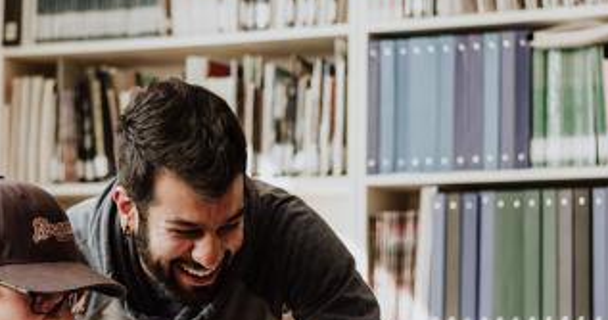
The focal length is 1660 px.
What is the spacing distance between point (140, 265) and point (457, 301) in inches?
57.2

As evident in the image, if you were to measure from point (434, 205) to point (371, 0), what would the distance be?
0.54 m

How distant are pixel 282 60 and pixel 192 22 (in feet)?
0.85

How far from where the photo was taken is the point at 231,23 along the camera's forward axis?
4.32 m

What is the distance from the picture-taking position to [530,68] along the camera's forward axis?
13.3 ft

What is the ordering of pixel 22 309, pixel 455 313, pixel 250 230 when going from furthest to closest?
1. pixel 455 313
2. pixel 250 230
3. pixel 22 309

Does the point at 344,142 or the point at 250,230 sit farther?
the point at 344,142

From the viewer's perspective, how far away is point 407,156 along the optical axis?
162 inches

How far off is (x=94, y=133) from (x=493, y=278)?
45.3 inches

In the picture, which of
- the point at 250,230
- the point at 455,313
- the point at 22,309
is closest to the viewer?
the point at 22,309

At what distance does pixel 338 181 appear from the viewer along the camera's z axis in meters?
4.17

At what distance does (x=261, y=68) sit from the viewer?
14.1ft

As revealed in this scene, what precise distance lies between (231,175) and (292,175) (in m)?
1.65

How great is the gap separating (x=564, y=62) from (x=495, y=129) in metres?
0.23

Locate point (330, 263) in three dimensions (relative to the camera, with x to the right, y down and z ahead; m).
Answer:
(0.04, 0.17, 2.76)

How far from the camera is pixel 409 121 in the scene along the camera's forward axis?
4.11 metres

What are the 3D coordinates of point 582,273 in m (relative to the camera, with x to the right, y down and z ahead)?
(0.65, 0.27, 3.95)

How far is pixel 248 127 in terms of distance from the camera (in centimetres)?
426

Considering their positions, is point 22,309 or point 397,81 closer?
point 22,309

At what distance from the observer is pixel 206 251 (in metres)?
2.58

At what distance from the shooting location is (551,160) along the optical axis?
401cm

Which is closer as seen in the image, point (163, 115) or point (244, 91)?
point (163, 115)

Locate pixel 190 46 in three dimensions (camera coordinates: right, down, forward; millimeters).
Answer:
(-298, -298, 4359)
